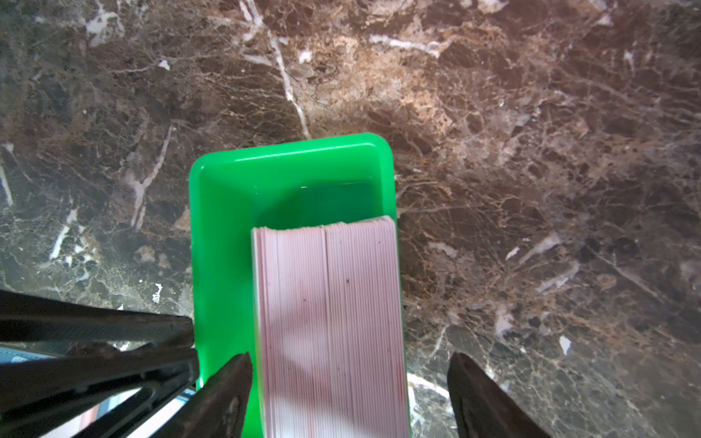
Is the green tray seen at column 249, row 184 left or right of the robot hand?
The answer is left.
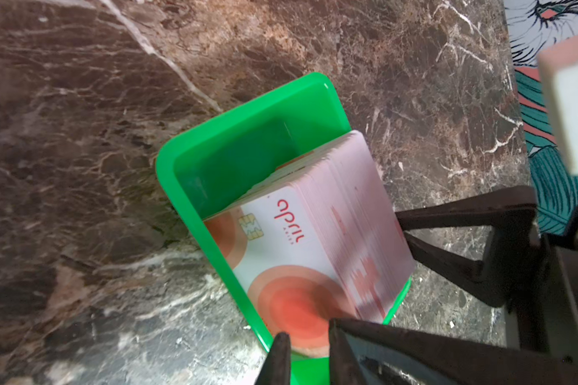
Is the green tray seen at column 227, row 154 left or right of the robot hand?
The answer is left.
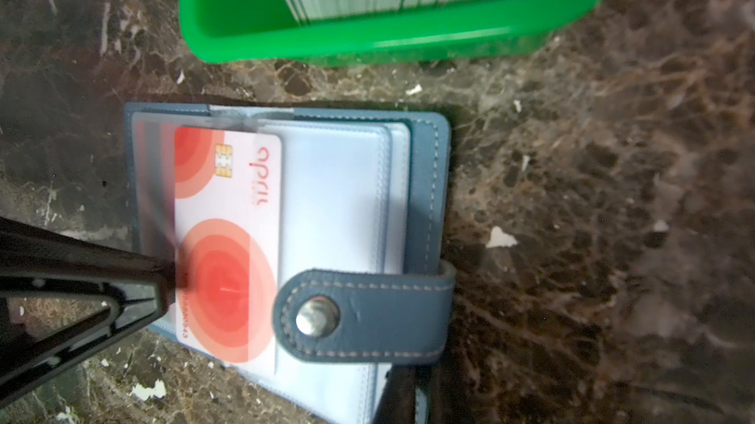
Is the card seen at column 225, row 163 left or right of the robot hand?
The answer is left.
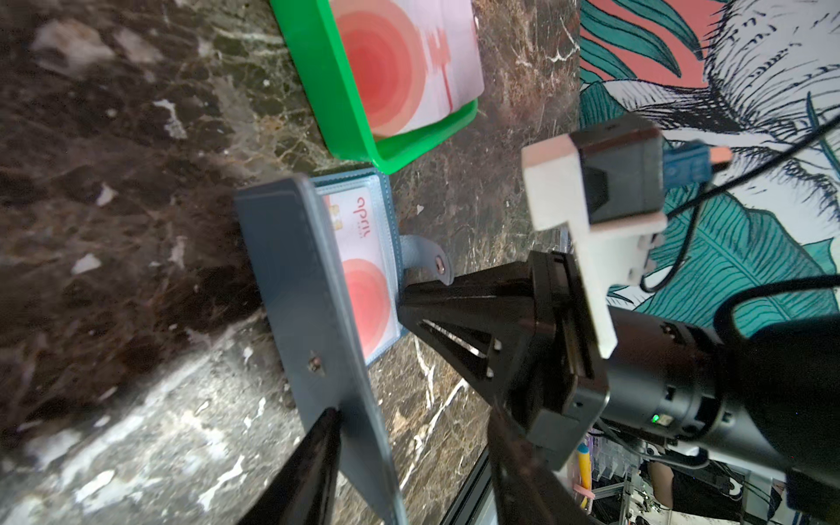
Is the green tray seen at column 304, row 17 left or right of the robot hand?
The answer is left.
